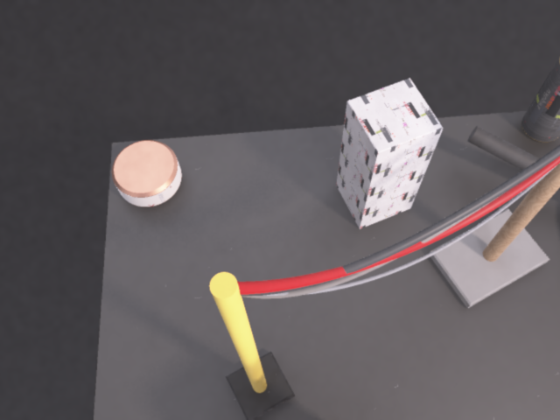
Query: depth from camera for the can at <146, 173>
1: 0.722 m
2: 1.330 m
Result: 1: 0.722 m
Query: dist the box at <385, 151> to the can at <146, 173>?
1: 0.101 m
2: 0.317 m
3: 0.179 m
4: 0.057 m
Result: 2: 0.317 m
Query: Now determine: the box at <385, 151> or the point at <287, 324>, which is farther from the camera?
1: the point at <287, 324>
2: the box at <385, 151>
Result: 1: the point at <287, 324>
Query: What's the camera's distance to the point at <501, 219>?
1: 0.703 m
2: 1.222 m
3: 0.405 m
Result: 1: 0.703 m
